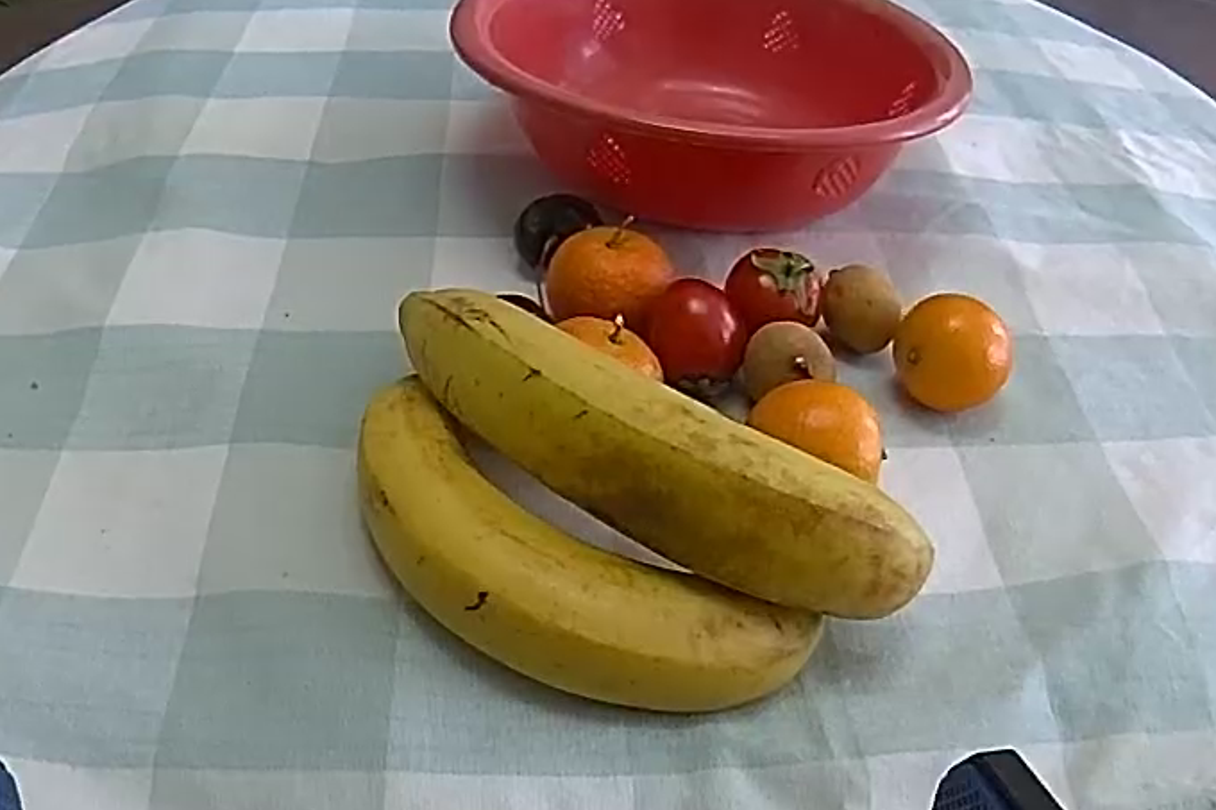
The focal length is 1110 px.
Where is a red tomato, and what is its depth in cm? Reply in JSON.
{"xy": [691, 328], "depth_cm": 32.8}
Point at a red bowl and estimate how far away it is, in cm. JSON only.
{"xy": [741, 93], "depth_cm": 47.5}
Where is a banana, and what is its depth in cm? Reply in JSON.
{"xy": [582, 619], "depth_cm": 25.0}
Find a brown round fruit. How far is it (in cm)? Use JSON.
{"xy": [780, 353], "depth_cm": 32.1}
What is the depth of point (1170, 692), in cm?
24.6
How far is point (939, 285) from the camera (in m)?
0.374
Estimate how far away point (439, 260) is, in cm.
38.9
